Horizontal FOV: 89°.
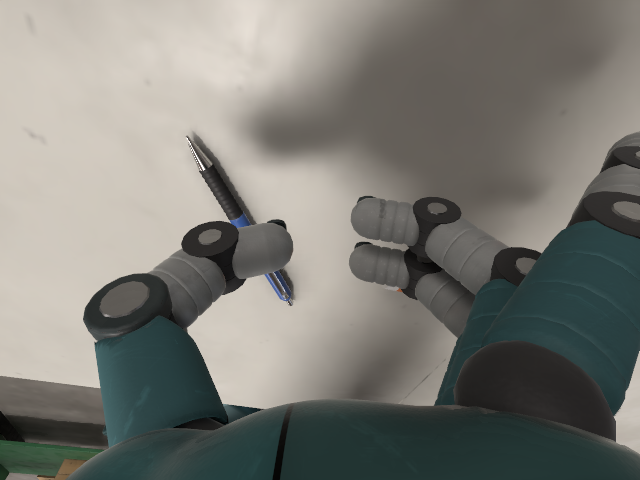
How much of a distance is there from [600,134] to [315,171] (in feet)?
0.491

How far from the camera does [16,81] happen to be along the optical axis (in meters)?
0.153

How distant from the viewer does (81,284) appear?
0.245m

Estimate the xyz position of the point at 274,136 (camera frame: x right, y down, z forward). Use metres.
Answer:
(-0.024, -0.054, 0.170)

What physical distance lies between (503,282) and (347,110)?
4.43 inches

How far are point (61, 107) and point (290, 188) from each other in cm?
12.0

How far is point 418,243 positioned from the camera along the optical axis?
0.376 ft

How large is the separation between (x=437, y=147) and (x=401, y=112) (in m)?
0.029

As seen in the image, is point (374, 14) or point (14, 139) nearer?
point (374, 14)

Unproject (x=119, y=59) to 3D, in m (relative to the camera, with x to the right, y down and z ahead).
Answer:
(-0.091, -0.082, 0.147)

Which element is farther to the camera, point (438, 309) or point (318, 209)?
point (318, 209)

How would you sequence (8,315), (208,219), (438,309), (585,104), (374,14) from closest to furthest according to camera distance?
(438,309) < (374,14) < (585,104) < (208,219) < (8,315)

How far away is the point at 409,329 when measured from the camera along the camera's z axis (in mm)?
281

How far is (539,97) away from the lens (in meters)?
0.157

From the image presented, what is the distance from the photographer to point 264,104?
15.9 cm

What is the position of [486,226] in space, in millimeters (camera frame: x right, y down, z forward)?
(107, -9, 208)

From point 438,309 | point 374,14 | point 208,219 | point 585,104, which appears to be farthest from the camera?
point 208,219

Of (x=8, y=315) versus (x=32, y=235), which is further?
(x=8, y=315)

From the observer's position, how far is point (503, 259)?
3.57 inches

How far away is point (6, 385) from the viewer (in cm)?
216.3

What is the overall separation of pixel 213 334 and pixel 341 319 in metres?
0.114

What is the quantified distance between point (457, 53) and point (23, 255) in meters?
0.295

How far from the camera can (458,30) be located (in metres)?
0.139
